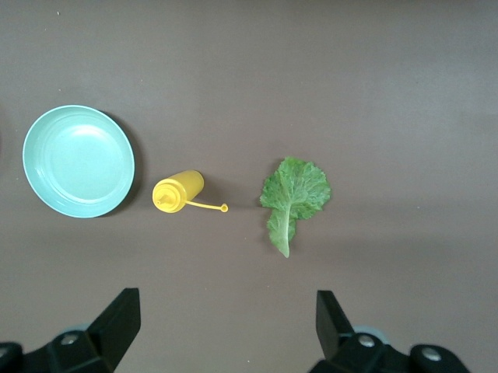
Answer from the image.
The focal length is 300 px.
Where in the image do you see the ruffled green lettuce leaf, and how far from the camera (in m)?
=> (293, 194), 0.528 m
